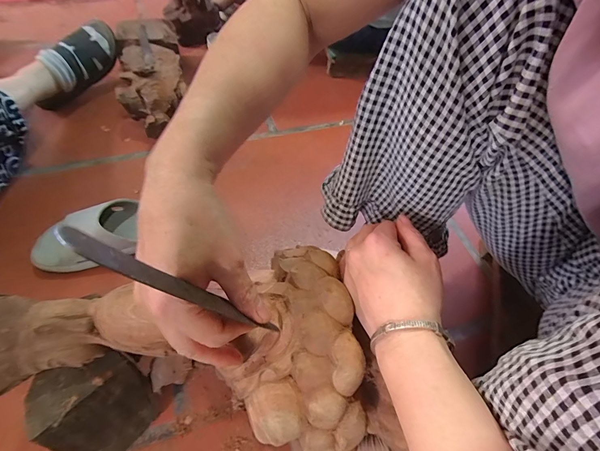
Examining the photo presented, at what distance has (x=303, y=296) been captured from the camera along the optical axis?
272 mm

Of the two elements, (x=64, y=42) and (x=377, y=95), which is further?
(x=64, y=42)

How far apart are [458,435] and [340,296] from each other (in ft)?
0.403

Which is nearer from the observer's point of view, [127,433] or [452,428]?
[452,428]

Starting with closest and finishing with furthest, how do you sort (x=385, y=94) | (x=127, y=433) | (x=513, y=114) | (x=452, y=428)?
(x=452, y=428), (x=513, y=114), (x=385, y=94), (x=127, y=433)

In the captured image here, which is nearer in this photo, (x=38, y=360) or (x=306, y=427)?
(x=306, y=427)

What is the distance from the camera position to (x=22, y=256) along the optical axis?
0.537 meters

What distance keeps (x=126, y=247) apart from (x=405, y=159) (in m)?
0.425

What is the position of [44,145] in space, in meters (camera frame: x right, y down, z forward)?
(-0.507, -0.158, 0.640)

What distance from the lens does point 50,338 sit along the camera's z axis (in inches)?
10.90

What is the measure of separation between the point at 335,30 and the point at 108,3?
1.080m

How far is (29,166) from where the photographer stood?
0.606 m

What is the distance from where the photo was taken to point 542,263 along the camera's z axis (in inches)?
13.84

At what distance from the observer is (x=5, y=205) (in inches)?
22.44

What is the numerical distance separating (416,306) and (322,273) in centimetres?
8.9

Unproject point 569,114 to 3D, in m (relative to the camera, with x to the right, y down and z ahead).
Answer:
(0.162, -0.067, 0.194)

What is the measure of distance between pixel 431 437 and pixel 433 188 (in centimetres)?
19.7

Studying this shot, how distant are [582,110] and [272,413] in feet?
0.928

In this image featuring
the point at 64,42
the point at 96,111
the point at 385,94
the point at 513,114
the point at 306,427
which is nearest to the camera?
the point at 513,114

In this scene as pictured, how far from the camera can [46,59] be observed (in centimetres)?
62.4

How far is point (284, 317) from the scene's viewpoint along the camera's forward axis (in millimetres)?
268

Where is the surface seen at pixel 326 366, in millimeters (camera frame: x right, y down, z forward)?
(21, 109, 250)

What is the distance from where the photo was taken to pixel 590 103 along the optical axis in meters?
0.185
